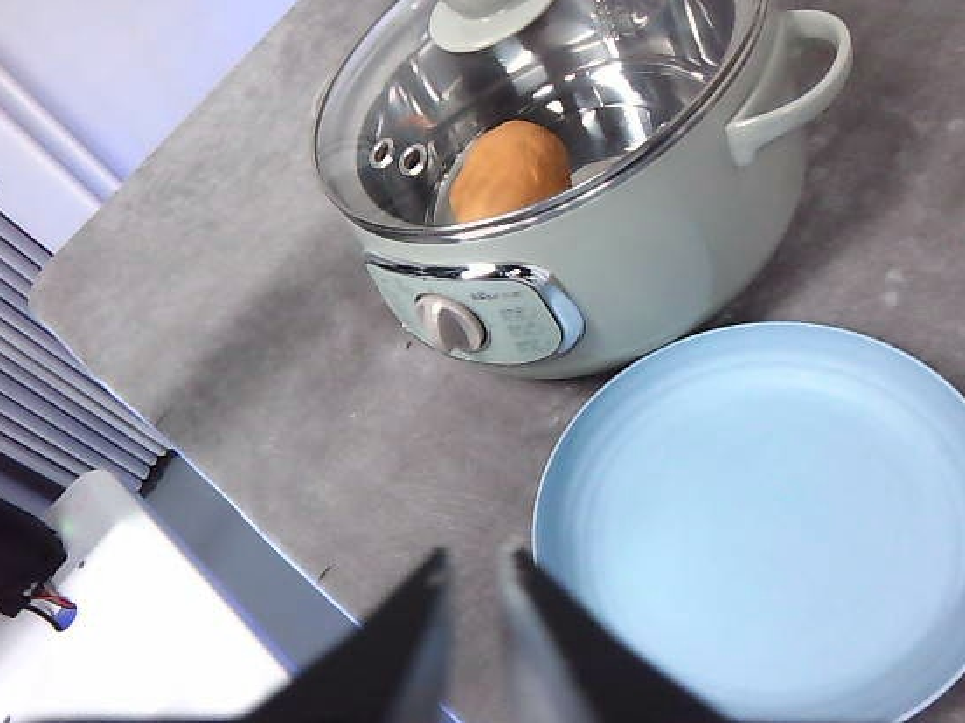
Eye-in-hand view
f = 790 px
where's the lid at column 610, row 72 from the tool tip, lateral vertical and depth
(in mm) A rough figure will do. right 80; up 92; forward 400
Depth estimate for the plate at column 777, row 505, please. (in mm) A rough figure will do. 361
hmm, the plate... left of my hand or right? right
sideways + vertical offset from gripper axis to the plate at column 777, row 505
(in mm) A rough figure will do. right 137; down 97
